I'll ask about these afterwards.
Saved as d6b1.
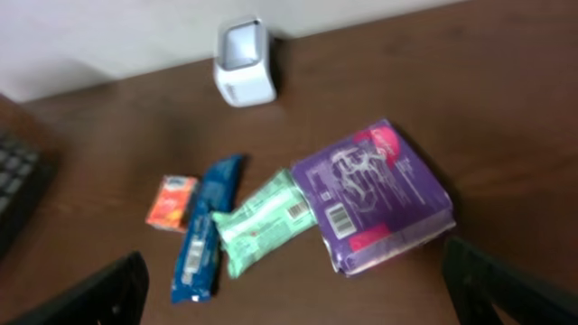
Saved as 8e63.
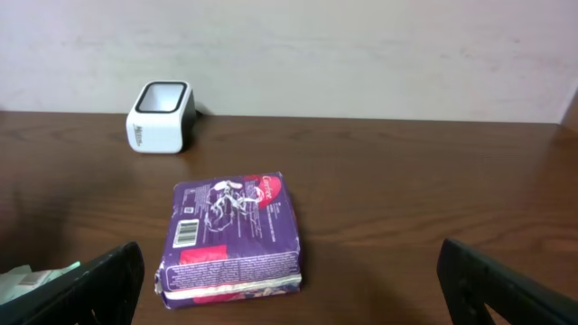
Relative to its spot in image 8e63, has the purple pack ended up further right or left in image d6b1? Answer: right
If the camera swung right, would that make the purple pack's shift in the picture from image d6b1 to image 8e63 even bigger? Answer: yes
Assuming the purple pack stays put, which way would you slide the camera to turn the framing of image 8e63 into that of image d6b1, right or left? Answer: left
